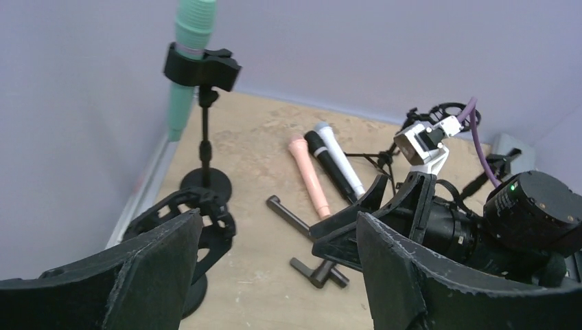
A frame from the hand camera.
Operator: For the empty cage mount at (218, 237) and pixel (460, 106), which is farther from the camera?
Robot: The farther one is pixel (460, 106).
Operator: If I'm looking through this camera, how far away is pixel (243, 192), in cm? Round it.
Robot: I'd say 66 centimetres.
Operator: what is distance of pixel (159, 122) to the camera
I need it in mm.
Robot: Its depth is about 735 millimetres.
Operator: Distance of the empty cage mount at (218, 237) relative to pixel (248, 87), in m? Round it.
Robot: About 0.69 metres, straight-line.
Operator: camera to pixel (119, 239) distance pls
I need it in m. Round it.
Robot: 0.56 metres, roughly.
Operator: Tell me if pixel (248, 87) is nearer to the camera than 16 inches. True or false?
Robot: False.
